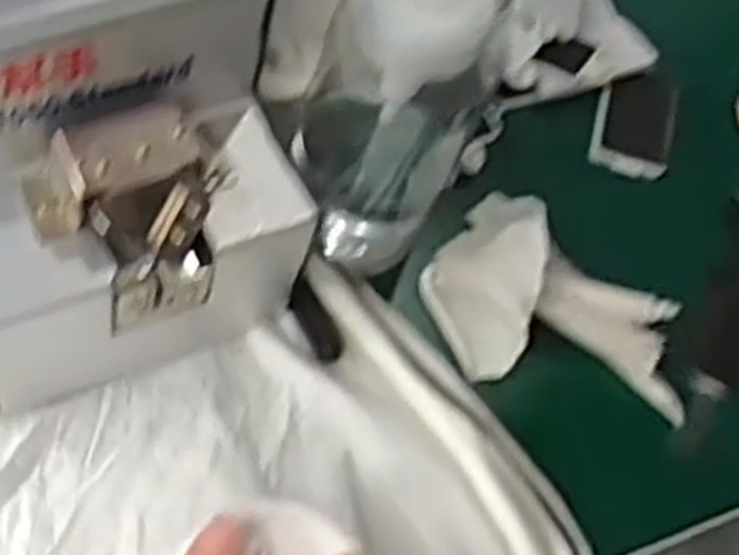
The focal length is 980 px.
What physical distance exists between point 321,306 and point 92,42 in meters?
0.155

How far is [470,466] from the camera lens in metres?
0.389

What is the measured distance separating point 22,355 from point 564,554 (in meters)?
0.212

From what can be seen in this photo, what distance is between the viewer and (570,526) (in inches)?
15.37

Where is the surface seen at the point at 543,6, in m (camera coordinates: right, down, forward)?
(0.076, -0.126, 0.489)

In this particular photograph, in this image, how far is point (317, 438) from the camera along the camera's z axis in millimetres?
390

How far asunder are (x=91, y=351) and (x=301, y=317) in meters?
0.087

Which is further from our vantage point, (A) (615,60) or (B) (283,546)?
(A) (615,60)

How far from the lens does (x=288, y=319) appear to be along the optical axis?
1.336 ft

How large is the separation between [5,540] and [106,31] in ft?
0.608

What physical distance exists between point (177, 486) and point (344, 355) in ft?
0.286

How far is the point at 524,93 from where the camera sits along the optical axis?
48.3 cm

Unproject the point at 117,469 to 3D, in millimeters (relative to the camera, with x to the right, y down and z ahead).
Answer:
(-95, 73, 364)

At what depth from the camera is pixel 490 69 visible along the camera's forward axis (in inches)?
19.03

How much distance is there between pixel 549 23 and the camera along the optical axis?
0.484 m

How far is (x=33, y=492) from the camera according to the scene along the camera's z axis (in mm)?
351

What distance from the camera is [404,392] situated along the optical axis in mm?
400

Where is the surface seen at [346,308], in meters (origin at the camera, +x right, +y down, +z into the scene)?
(-0.011, 0.012, 0.406)

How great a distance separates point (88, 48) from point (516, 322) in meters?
0.201

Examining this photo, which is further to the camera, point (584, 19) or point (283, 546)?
point (584, 19)
